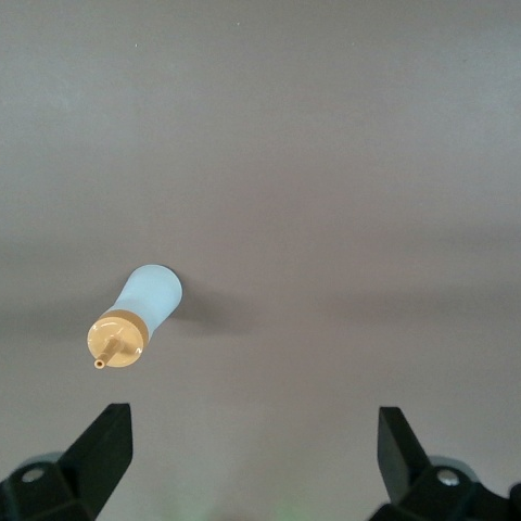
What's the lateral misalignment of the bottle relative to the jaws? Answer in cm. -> The left/right gap between the gripper fingers and the bottle measures 14.2 centimeters to the left.
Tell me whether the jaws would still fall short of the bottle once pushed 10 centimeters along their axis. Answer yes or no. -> yes
